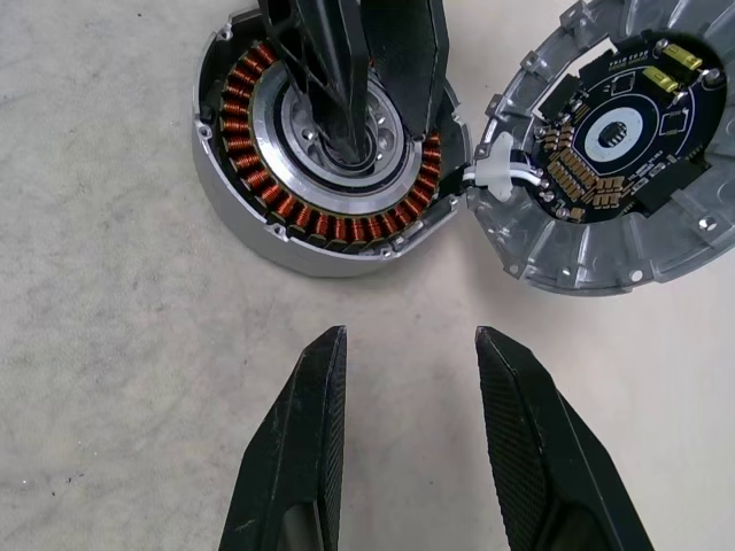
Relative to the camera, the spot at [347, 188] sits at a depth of 13.6 cm.
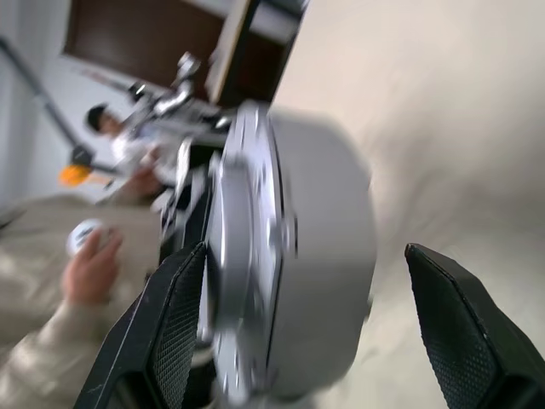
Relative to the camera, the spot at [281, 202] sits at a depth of 8.2 cm.
